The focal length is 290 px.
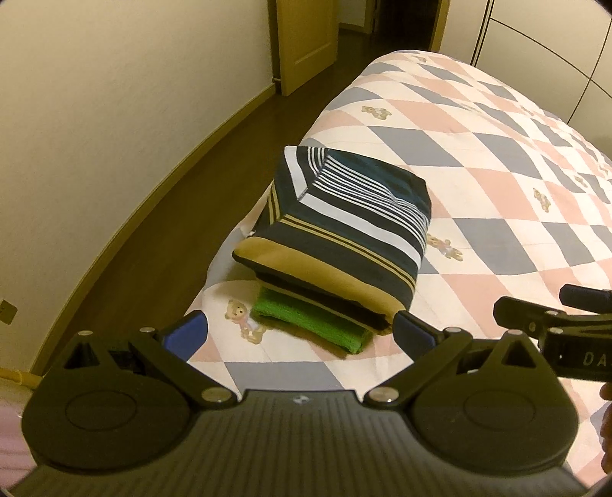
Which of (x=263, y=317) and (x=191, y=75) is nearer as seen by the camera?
(x=263, y=317)

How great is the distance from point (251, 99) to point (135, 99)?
806 mm

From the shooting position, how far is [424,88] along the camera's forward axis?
728 millimetres

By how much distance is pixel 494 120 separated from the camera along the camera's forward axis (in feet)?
2.146

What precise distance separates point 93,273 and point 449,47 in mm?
2547

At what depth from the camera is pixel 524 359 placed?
66 mm

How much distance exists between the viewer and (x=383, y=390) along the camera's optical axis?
0.201ft

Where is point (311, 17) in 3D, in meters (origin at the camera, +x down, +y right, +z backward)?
(-1.464, 0.055, -1.393)

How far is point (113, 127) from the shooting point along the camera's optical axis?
843 millimetres

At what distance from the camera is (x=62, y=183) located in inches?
28.91

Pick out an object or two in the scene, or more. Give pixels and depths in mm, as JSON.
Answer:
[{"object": "bed", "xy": [496, 183], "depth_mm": 532}, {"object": "folded striped garment", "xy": [344, 229], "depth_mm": 359}, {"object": "folded green garment", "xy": [309, 324], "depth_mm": 367}, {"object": "wooden door", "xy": [306, 38], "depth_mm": 1492}]

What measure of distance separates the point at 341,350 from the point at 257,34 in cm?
161.7

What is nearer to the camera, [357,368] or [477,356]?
[477,356]

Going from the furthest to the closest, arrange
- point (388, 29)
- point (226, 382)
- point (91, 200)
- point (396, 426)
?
point (388, 29)
point (91, 200)
point (226, 382)
point (396, 426)

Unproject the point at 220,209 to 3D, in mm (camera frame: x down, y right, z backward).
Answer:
(-159, -371, -1240)

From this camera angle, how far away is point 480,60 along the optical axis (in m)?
1.406

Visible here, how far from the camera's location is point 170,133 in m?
1.139

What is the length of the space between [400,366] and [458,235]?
28.3 cm
